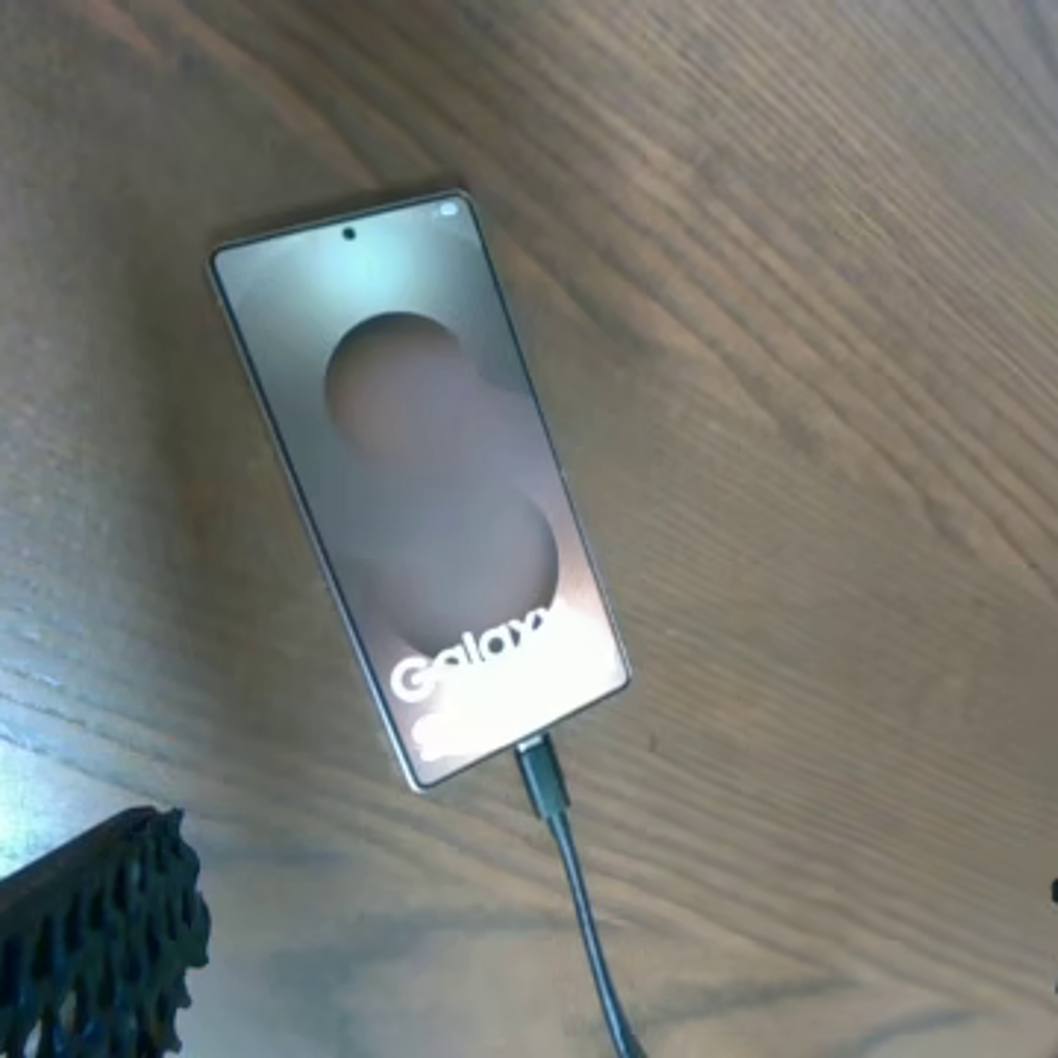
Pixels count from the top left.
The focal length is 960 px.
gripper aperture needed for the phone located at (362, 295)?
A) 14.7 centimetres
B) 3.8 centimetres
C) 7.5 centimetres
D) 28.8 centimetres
C) 7.5 centimetres
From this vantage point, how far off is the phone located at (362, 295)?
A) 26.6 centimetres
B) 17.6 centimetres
A) 26.6 centimetres
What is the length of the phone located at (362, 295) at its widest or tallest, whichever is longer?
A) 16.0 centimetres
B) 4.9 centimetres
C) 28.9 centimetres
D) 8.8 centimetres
A) 16.0 centimetres
